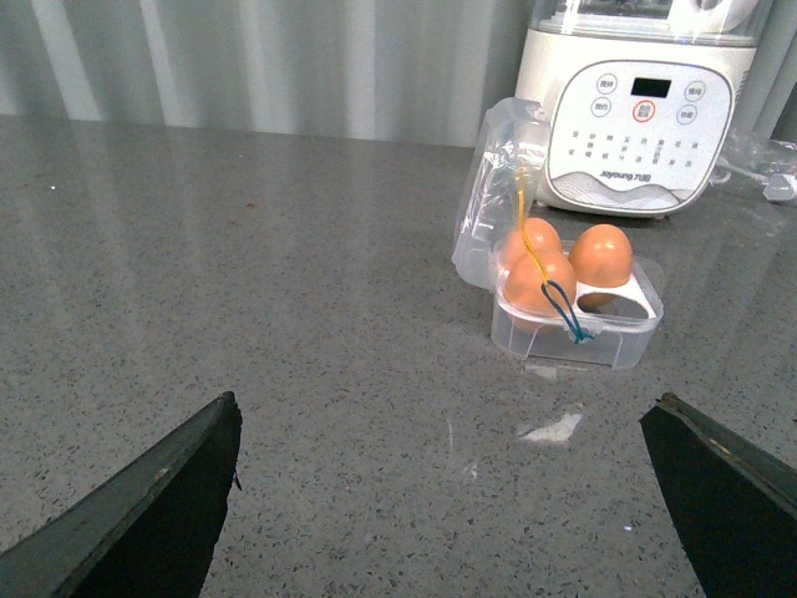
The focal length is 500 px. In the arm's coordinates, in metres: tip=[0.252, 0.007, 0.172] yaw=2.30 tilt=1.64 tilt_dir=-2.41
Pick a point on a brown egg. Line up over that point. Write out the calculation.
Brown egg: at (543, 237)
Going straight down, the gripper lands: below the image
Offset right in the image ≈ 0.089 m
Offset up in the image ≈ 0.232 m
Image right, in the arm's axes = (cos(yaw), sin(yaw)) = (cos(2.30), sin(2.30)) = (-0.666, 0.746)
Image up, in the arm's axes = (-sin(yaw), cos(yaw)) = (-0.746, -0.666)
Move = offset right × image right + offset up × image up = 0.089 × (-0.666, 0.746) + 0.232 × (-0.746, -0.666) = (-0.232, -0.088) m
Goal = tip + move = (0.252, 0.007) + (-0.232, -0.088) = (0.020, -0.081) m
Length of the move = √((-0.232)² + (-0.088)²) = 0.248 m
Lined up before moving (within 0.02 m)? 0.248 ≥ 0.02, so no
